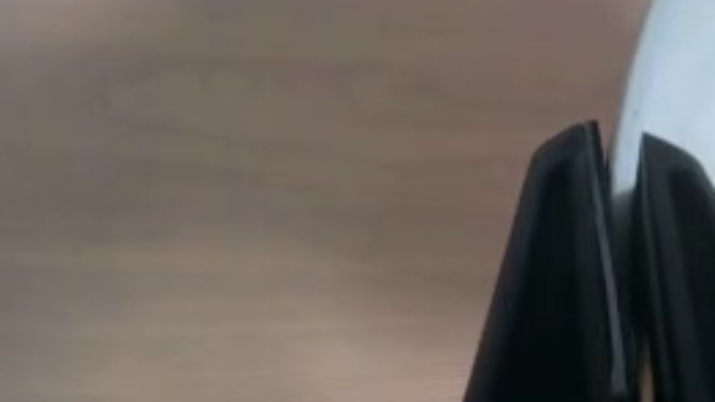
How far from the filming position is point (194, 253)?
0.708ft

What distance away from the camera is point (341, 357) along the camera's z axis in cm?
20.8

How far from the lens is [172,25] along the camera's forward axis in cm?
23.7

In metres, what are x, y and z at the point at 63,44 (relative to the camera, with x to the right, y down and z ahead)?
(-0.069, -0.038, 0.234)

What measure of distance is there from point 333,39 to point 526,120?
55 millimetres

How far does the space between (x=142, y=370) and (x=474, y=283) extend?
0.076 m

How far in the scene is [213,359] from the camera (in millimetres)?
207

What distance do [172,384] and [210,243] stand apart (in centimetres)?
3.3

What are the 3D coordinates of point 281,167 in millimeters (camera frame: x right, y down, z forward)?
(-17, -8, 224)

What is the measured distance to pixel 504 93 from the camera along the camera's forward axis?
0.234 metres

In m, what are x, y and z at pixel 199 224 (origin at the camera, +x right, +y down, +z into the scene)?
(-0.035, 0.005, 0.219)

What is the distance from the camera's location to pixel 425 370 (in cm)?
20.7

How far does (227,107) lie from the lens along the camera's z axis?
0.230 metres

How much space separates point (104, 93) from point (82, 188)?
0.98 inches

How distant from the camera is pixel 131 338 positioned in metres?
0.208

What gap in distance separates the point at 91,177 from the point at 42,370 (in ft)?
0.147

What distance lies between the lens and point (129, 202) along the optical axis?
0.220 m

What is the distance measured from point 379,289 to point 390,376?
21mm
